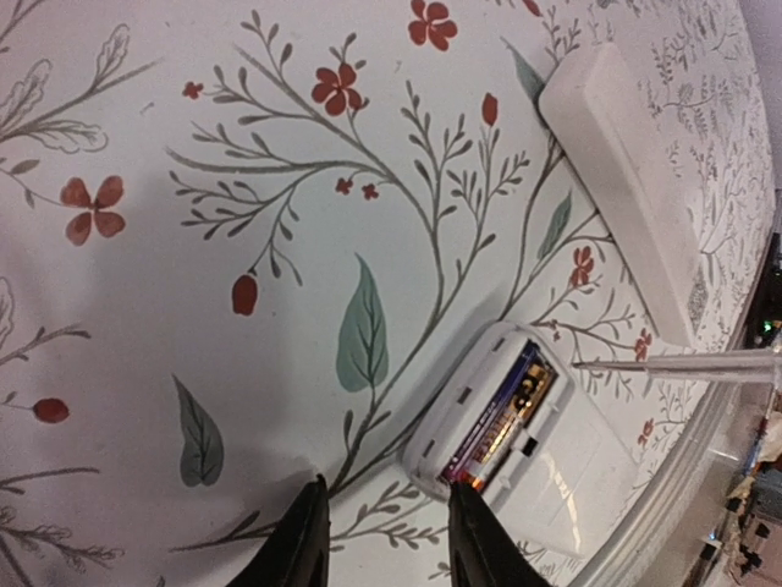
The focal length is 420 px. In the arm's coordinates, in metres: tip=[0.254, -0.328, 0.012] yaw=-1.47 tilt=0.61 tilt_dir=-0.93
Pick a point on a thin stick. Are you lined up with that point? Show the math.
Thin stick: at (686, 365)
Where the gripper would land if lowered vertically: (366, 477)
Error right in the image ≈ 0.067 m
Error up in the image ≈ 0.032 m
Image right, in the arm's axes = (cos(yaw), sin(yaw)) = (cos(-1.47), sin(-1.47)) = (0.101, -0.995)
Image up, in the arm's axes = (-sin(yaw), cos(yaw)) = (0.995, 0.101)
Move = error right × image right + error up × image up = 0.067 × (0.101, -0.995) + 0.032 × (0.995, 0.101) = (0.039, -0.063) m
New position = tip + move = (0.254, -0.328) + (0.039, -0.063) = (0.293, -0.391) m
Distance to move = √(0.039² + (-0.063)²) = 0.074 m
Lined up (within 0.02 m)? 0.074 ≥ 0.02, so no
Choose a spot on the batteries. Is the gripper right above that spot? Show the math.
Batteries: at (504, 413)
Where the gripper would land if lowered vertically: (366, 477)
Error right in the image ≈ 0.035 m
Error up in the image ≈ 0.017 m
Image right, in the arm's axes = (cos(yaw), sin(yaw)) = (cos(-1.47), sin(-1.47)) = (0.101, -0.995)
Image up, in the arm's axes = (-sin(yaw), cos(yaw)) = (0.995, 0.101)
Move = error right × image right + error up × image up = 0.035 × (0.101, -0.995) + 0.017 × (0.995, 0.101) = (0.020, -0.033) m
New position = tip + move = (0.254, -0.328) + (0.020, -0.033) = (0.274, -0.361) m
Distance to move = √(0.020² + (-0.033)²) = 0.039 m
Lined up (within 0.02 m)? 0.039 ≥ 0.02, so no
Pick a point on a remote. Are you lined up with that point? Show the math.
Remote: at (621, 184)
Where the gripper would land if lowered vertically: (366, 477)
Error right in the image ≈ 0.084 m
Error up in the image ≈ 0.081 m
Image right, in the arm's axes = (cos(yaw), sin(yaw)) = (cos(-1.47), sin(-1.47)) = (0.101, -0.995)
Image up, in the arm's axes = (-sin(yaw), cos(yaw)) = (0.995, 0.101)
Move = error right × image right + error up × image up = 0.084 × (0.101, -0.995) + 0.081 × (0.995, 0.101) = (0.089, -0.075) m
New position = tip + move = (0.254, -0.328) + (0.089, -0.075) = (0.343, -0.403) m
Distance to move = √(0.089² + (-0.075)²) = 0.116 m
Lined up (within 0.02 m)? 0.116 ≥ 0.02, so no
